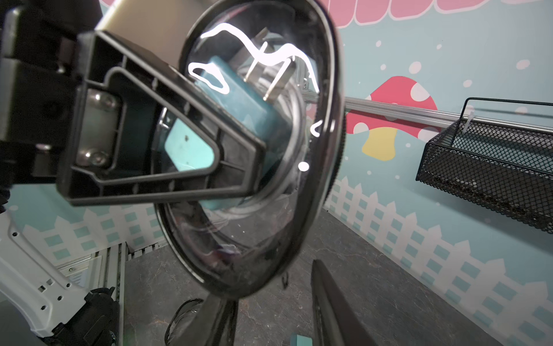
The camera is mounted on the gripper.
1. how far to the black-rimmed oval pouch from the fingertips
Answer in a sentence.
The black-rimmed oval pouch is 0.094 m away.
